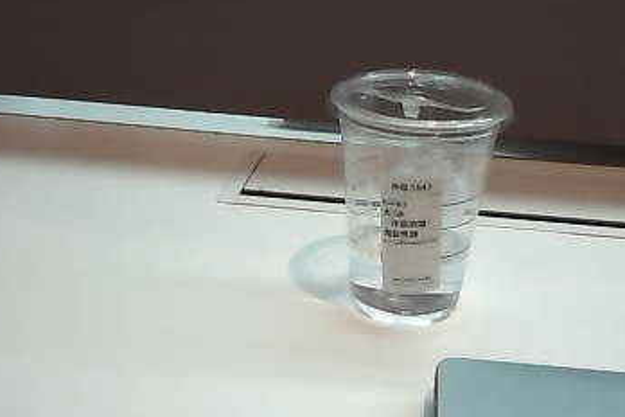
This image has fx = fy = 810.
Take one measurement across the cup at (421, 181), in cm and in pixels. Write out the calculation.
True span ≈ 13.9 cm
Edges: (421, 70), (421, 322)
Span in pixels = 322 - 70 = 252 px
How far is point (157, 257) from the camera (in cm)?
51.8
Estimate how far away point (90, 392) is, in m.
0.391
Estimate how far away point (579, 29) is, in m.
0.642
